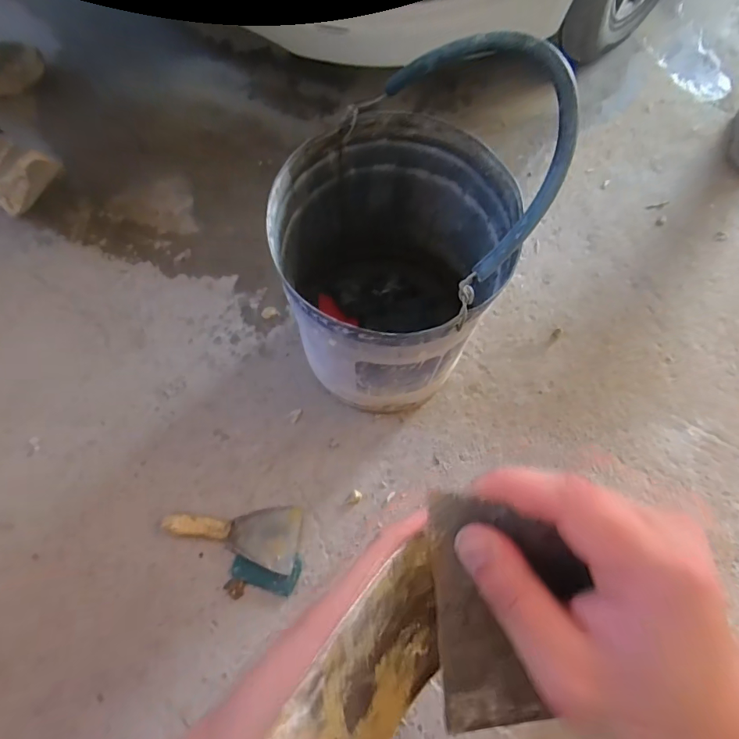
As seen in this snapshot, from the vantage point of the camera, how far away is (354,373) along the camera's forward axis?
56.6 cm

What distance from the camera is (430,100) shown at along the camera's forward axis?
1018 millimetres

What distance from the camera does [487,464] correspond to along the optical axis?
0.724 meters

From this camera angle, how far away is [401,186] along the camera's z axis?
0.602 metres

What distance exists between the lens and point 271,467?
712 millimetres

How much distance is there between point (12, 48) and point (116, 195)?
0.393 metres

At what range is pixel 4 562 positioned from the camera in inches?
25.49

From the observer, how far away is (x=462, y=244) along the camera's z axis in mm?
635

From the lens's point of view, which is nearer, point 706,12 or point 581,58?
point 581,58

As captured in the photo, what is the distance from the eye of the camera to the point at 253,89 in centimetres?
100.3

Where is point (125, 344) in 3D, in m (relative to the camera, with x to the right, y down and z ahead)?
(-0.424, -0.044, 0.777)

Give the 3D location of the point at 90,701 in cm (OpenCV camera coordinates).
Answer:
(-37.4, 44.6, 60.0)

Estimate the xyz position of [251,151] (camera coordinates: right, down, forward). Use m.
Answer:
(-0.247, -0.459, 0.940)

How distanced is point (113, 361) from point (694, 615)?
82.5 centimetres

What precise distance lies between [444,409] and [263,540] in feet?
1.160

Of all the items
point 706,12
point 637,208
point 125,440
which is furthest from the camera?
point 706,12

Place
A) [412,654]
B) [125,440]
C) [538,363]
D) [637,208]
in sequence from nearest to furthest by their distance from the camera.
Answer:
[412,654]
[125,440]
[538,363]
[637,208]

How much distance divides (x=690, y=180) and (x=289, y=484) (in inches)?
41.11

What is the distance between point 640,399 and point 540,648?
75.8 cm

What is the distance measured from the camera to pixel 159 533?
667 mm

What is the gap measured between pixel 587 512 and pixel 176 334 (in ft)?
2.509

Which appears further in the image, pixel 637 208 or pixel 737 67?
pixel 737 67

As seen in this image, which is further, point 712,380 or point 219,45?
point 219,45
